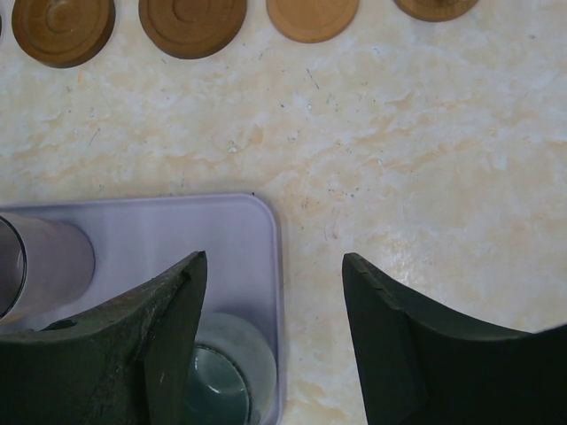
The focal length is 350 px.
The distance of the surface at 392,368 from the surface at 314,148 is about 0.26 m.
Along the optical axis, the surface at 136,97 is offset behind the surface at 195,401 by 0.06 m.
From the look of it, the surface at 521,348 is 0.04 m from the camera.
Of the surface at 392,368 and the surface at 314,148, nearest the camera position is the surface at 392,368.
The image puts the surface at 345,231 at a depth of 0.31 m.
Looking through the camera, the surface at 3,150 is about 0.36 m away.
